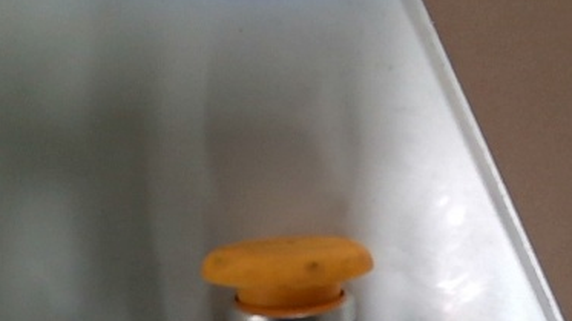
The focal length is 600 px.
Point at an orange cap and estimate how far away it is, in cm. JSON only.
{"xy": [284, 275], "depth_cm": 12.6}
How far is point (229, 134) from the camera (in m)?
0.153
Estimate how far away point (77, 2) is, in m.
0.148
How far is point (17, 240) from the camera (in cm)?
15.7
